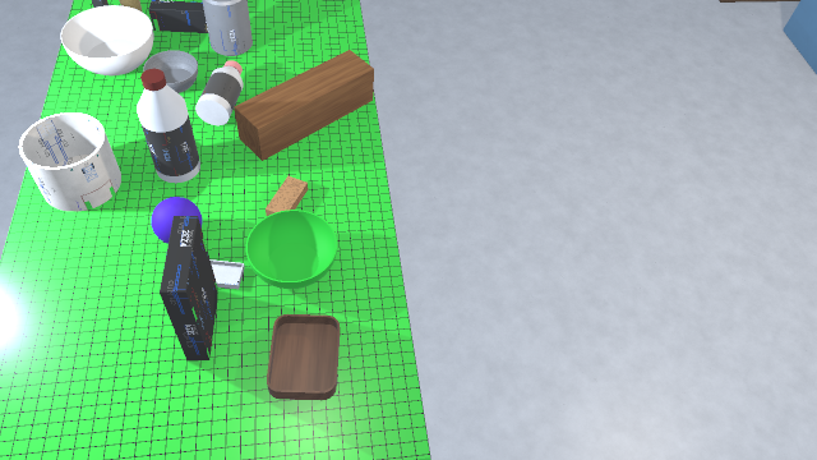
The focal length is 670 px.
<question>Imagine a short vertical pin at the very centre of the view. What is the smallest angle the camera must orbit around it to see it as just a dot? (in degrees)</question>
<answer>38 degrees.</answer>
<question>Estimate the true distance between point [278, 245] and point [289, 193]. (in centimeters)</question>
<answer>9.0 cm.</answer>
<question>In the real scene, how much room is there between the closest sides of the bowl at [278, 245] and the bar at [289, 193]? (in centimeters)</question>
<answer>2.0 cm.</answer>
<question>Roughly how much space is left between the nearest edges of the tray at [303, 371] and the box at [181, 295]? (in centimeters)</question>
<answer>7.6 cm.</answer>
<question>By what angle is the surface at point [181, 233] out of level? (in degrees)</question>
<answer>0 degrees.</answer>
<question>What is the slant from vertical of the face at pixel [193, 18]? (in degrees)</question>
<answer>0 degrees.</answer>
